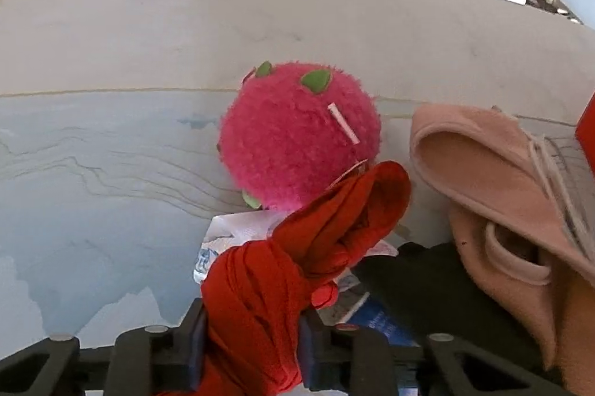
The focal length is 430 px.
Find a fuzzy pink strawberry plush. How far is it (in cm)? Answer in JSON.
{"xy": [301, 124], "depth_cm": 21.3}
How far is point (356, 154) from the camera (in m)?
0.217
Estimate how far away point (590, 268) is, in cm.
15.4
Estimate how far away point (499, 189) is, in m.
0.199
